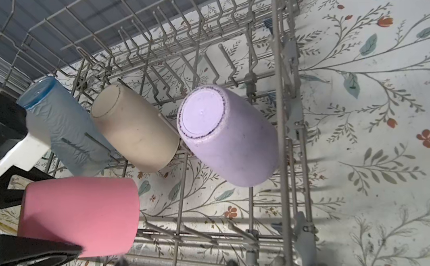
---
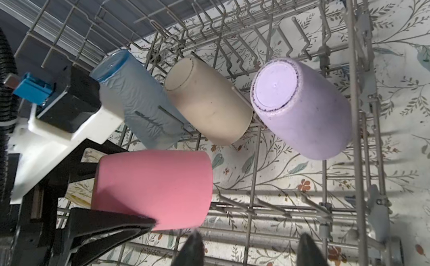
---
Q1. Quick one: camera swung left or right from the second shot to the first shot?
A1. right

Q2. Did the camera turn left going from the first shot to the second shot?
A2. yes

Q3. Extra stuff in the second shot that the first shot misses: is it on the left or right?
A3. left

